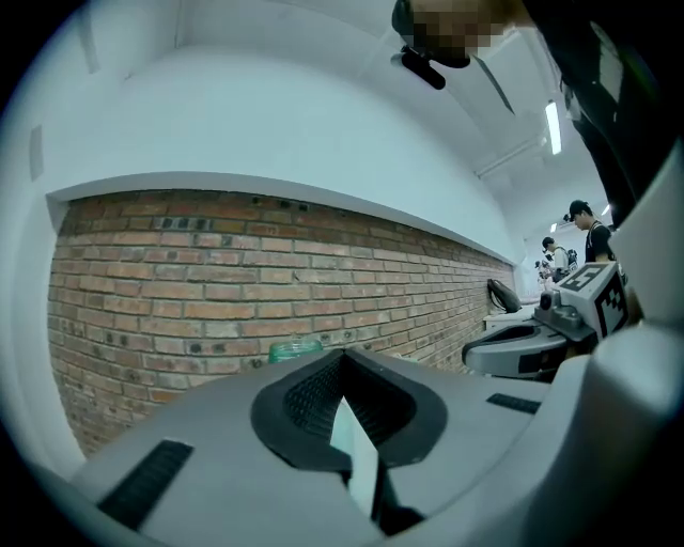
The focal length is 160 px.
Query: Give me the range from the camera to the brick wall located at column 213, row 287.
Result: 43.6 centimeters
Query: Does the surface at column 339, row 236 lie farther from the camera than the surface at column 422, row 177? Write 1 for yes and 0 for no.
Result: 0
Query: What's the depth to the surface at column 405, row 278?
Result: 81.3 centimeters
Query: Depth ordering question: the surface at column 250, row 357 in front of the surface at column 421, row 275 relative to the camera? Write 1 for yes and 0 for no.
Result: 1
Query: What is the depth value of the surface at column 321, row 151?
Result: 55.3 centimeters
